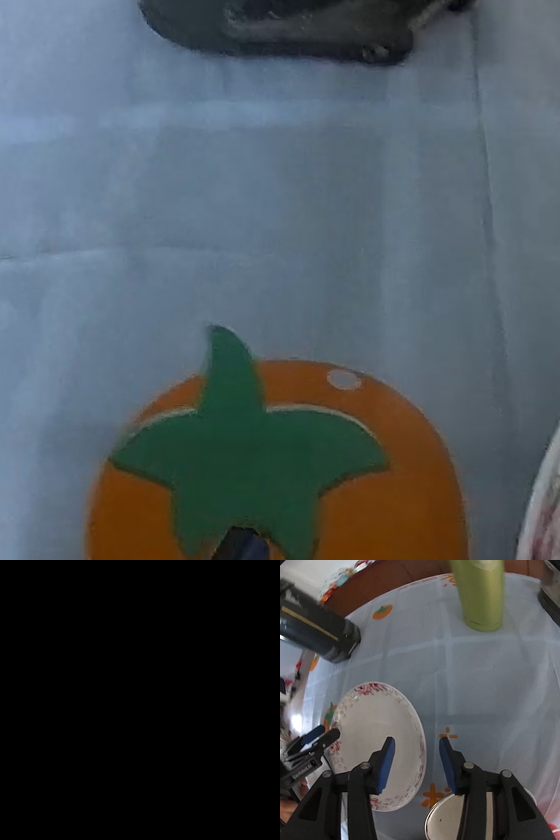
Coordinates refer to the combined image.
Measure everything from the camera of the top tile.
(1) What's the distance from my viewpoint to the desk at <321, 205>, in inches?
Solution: 6.9 in
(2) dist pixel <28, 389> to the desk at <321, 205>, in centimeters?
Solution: 9.5 cm
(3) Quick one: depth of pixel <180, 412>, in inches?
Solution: 5.9 in
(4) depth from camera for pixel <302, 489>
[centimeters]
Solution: 13.8 cm
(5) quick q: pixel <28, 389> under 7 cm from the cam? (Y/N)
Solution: N
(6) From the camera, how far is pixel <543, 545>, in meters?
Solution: 0.103 m
